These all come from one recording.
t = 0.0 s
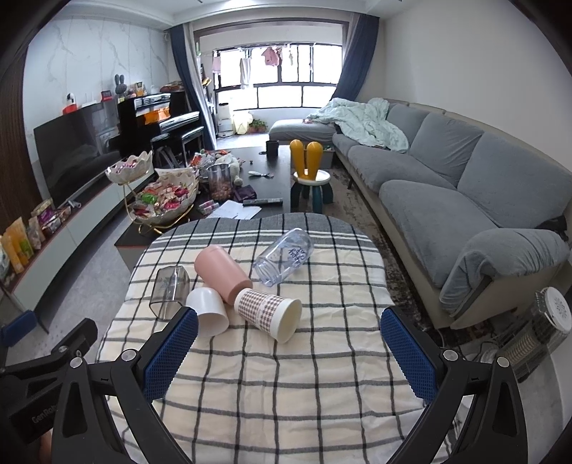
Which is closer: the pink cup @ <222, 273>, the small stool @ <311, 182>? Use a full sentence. From the camera's viewpoint, the closer of the pink cup @ <222, 273> and the small stool @ <311, 182> is the pink cup.
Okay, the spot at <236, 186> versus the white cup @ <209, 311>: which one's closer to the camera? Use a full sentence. Of the two, the spot at <236, 186> and the white cup @ <209, 311>, the one nearest the camera is the white cup @ <209, 311>.
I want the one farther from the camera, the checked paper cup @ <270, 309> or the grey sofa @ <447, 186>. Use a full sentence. Between the checked paper cup @ <270, 309> and the grey sofa @ <447, 186>, the one lying at greater depth is the grey sofa.
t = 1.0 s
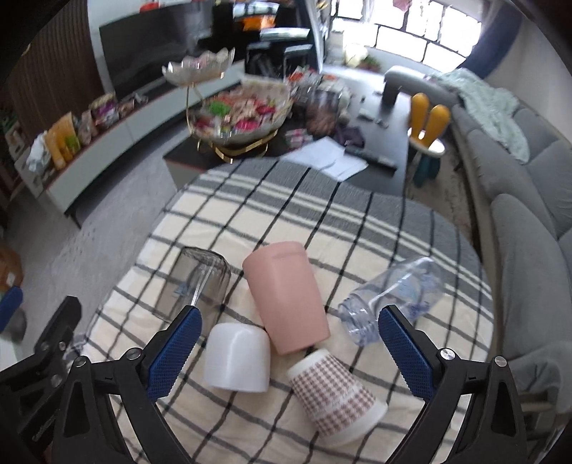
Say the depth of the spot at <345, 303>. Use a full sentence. From where the picture was taken, the spot at <345, 303> is about 21.6 centimeters away.
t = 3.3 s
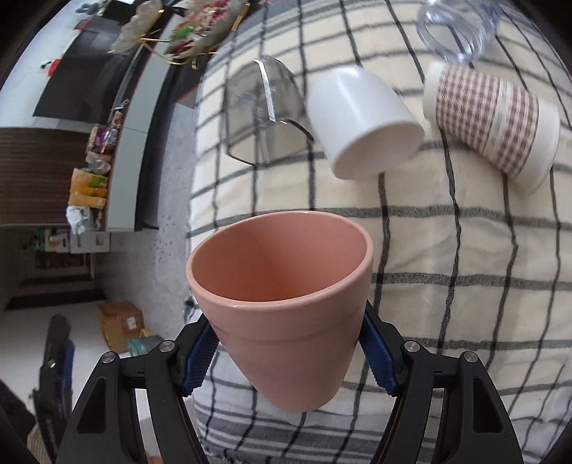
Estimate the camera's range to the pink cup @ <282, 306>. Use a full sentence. Relative to the camera, the pink cup @ <282, 306> sits at a depth of 5.8 centimeters.
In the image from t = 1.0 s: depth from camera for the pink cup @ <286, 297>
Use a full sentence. The depth at the pink cup @ <286, 297> is 20.3 centimeters.
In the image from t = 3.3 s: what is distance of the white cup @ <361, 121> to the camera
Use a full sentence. From the lens, the white cup @ <361, 121> is about 9.5 centimeters away.
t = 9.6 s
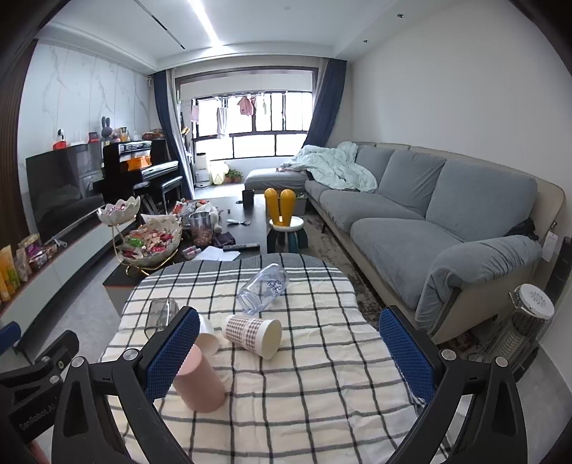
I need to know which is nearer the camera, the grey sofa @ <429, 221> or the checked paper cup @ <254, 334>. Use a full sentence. From the camera's viewpoint, the closer of the grey sofa @ <429, 221> and the checked paper cup @ <254, 334> is the checked paper cup.
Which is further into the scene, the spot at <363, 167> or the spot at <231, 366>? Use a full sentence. Given the spot at <363, 167> and the spot at <231, 366>, the farther one from the lens is the spot at <363, 167>.
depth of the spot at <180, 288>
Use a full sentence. The estimated depth of the spot at <180, 288> from the camera is 52.0 centimeters.
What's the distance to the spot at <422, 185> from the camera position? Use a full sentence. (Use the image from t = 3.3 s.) The depth of the spot at <422, 185> is 13.3 centimeters.
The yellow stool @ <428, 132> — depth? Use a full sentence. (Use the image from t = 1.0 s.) Looking through the camera, the yellow stool @ <428, 132> is about 84.8 centimeters away.
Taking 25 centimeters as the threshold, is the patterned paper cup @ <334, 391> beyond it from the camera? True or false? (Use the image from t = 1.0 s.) False
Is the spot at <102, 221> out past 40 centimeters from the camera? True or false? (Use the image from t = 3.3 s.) True
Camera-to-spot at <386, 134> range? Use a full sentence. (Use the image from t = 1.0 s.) The spot at <386, 134> lies at roughly 66.3 centimeters from the camera.
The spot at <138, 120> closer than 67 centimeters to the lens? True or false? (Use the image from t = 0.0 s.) False
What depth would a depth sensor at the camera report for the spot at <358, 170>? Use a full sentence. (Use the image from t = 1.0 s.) Relative to the camera, the spot at <358, 170> sits at a depth of 52.2 centimeters.
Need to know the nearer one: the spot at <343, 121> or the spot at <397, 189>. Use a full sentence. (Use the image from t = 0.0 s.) For the spot at <343, 121> versus the spot at <397, 189>, closer to the camera is the spot at <397, 189>.
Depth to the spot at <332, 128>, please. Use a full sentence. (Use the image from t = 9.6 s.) The distance from the camera to the spot at <332, 128> is 306.7 centimeters.
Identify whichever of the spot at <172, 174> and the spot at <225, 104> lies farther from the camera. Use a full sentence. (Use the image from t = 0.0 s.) Measured from the camera, the farther of the spot at <172, 174> and the spot at <225, 104> is the spot at <225, 104>.
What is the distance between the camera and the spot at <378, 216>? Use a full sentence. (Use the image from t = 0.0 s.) In camera coordinates, the spot at <378, 216> has a depth of 122.2 centimeters.
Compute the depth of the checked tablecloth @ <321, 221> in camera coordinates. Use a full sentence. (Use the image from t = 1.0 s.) The camera is separated from the checked tablecloth @ <321, 221> by 32.2 centimeters.
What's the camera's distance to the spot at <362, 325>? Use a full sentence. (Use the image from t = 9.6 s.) From the lens, the spot at <362, 325> is about 41.3 centimeters away.
